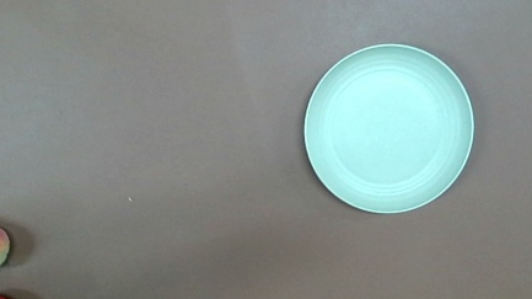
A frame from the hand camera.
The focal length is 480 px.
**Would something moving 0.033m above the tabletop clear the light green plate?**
Yes

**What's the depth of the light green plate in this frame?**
0.649m

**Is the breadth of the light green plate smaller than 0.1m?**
No

